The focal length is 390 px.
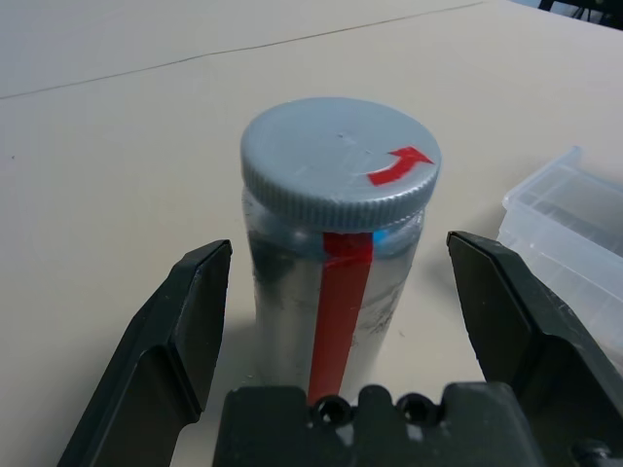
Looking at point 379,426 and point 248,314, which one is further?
point 248,314

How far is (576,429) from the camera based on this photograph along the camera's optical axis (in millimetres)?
69

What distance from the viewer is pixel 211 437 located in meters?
0.145

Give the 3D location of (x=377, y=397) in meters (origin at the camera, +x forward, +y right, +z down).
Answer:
(0.062, 0.010, 0.026)

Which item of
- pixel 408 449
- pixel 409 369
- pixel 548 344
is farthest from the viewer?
pixel 409 369

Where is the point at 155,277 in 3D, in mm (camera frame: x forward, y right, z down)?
(194, -81, 22)

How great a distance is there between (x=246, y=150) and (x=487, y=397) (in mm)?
73

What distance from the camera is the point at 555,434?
0.240ft

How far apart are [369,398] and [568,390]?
4.0 cm

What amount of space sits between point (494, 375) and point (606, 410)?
2.8 centimetres

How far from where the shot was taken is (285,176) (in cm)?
8.9

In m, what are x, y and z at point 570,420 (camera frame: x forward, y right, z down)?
(0.071, 0.047, 0.035)

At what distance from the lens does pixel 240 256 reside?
0.212 m

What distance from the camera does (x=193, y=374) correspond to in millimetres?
85

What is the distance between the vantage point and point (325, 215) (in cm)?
8.6

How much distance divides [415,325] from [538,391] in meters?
0.114

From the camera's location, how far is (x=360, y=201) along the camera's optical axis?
0.084m

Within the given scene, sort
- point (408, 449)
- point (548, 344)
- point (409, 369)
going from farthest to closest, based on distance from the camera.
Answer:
point (409, 369)
point (548, 344)
point (408, 449)

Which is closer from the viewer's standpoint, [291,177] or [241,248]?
[291,177]

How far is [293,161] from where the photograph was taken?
9.2 centimetres

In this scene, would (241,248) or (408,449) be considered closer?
(408,449)
